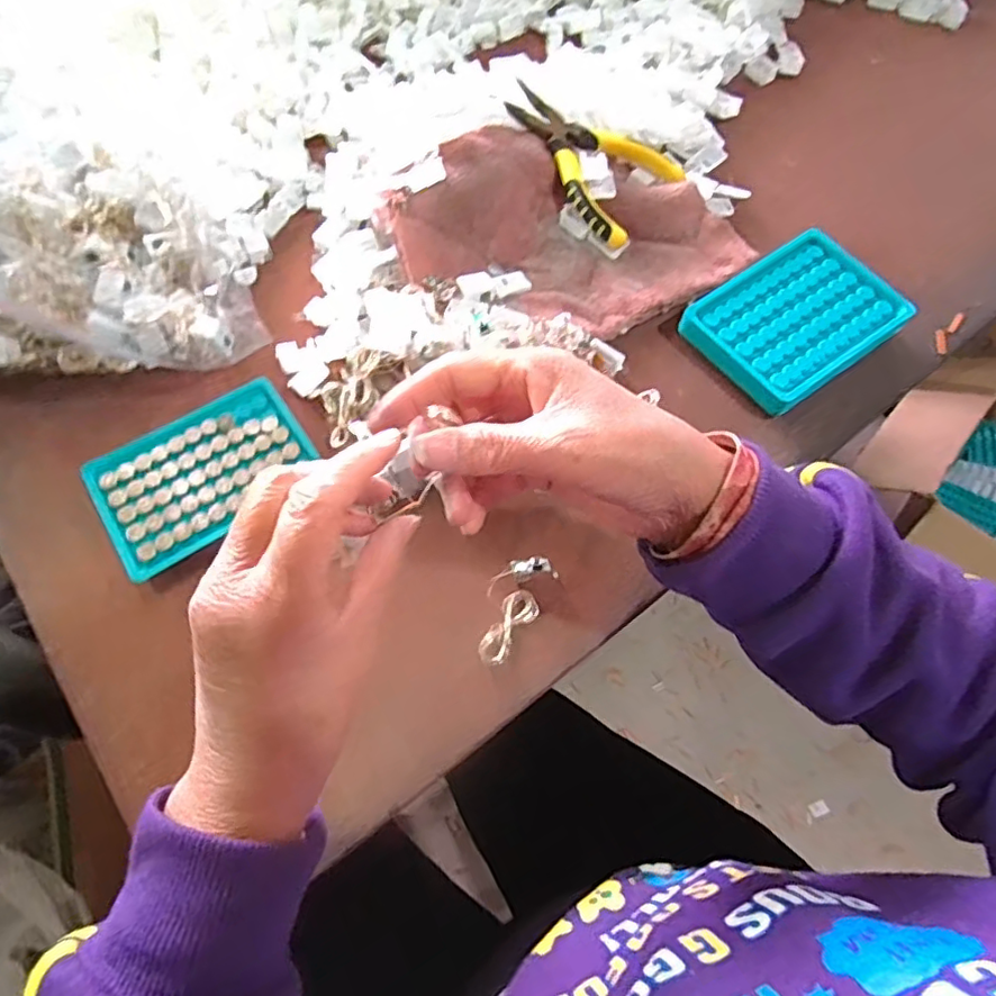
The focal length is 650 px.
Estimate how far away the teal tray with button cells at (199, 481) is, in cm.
42.0
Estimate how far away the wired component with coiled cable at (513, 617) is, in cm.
37.5
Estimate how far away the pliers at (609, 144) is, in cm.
50.4
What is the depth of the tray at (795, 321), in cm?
45.7
